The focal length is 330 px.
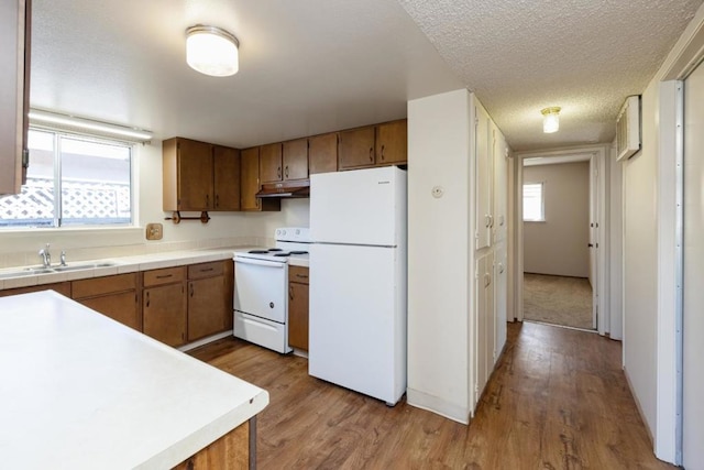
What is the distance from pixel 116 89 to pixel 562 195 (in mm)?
7181

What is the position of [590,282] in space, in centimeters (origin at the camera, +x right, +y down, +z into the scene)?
(437, 87, 598)

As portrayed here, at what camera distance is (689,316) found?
62.7 inches

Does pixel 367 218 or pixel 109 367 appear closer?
pixel 109 367

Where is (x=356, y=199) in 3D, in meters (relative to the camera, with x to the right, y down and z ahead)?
(0.04, -0.25, 2.31)

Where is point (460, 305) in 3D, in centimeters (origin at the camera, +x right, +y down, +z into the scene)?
(68, 44, 205)

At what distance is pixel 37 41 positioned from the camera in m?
1.49

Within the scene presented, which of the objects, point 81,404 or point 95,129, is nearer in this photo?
point 81,404

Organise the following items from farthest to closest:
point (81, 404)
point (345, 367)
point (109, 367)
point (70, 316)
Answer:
point (345, 367) → point (70, 316) → point (109, 367) → point (81, 404)

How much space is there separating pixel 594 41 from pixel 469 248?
1165mm

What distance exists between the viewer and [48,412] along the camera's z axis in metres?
0.64

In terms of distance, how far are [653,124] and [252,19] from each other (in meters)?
2.17

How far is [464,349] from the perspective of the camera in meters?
2.04

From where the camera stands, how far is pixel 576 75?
183 centimetres

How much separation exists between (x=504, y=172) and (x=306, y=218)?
6.99ft

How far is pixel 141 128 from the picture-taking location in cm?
294

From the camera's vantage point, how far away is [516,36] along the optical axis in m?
1.46

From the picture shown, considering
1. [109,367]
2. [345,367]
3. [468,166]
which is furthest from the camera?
[345,367]

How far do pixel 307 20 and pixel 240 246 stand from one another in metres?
3.20

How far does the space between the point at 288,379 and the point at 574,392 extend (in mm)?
2146

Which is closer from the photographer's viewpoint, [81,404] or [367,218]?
[81,404]

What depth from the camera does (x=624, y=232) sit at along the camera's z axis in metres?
2.52

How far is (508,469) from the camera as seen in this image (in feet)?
5.45
